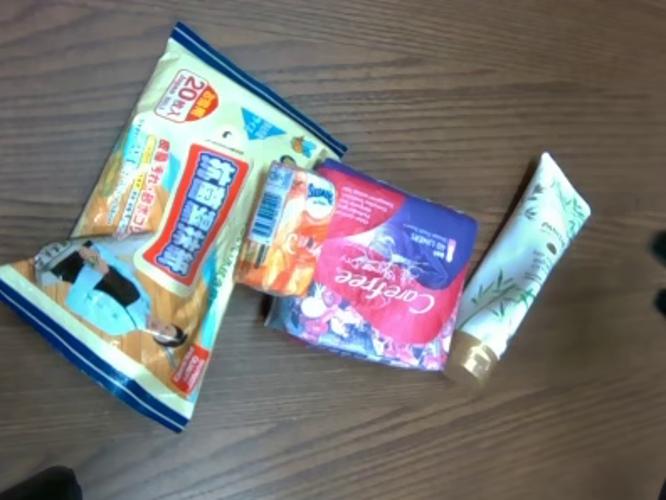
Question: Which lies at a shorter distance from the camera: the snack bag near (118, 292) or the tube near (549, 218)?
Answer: the snack bag

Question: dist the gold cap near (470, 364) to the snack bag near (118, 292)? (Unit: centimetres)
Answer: 25.2 cm

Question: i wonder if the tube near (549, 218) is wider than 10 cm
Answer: nope

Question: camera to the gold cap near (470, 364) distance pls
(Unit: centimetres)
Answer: 41.8 cm

